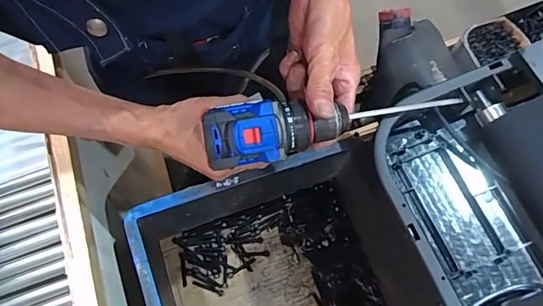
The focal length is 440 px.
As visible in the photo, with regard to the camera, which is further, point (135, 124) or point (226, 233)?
point (226, 233)

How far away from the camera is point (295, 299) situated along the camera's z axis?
2.319ft

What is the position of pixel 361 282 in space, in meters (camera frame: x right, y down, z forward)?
(0.141, 0.206, 0.714)

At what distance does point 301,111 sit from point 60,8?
8.38 inches

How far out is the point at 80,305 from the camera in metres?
0.45

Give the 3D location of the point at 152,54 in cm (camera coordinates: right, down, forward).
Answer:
(-13.9, -11.5, 49.8)

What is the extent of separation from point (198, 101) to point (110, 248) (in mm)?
303

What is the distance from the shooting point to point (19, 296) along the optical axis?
2.992 feet

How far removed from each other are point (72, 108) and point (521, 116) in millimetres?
451

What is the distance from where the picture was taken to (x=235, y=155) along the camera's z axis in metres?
0.39

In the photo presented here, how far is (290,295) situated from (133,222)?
28.7cm

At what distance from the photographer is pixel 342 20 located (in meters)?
0.40

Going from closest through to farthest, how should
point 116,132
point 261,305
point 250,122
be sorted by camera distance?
point 250,122 < point 116,132 < point 261,305

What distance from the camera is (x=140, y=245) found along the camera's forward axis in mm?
559

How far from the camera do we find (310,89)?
400 millimetres

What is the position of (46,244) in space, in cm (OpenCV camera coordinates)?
(-52.8, 21.3, 101.4)

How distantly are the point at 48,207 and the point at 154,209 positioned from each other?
0.62m

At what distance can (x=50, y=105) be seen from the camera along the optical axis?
41.7cm

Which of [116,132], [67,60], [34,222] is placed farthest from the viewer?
[34,222]

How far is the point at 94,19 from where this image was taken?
12.03 inches

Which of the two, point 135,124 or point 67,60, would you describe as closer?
point 135,124

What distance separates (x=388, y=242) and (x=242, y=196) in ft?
0.74

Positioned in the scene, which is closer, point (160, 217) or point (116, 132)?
point (116, 132)
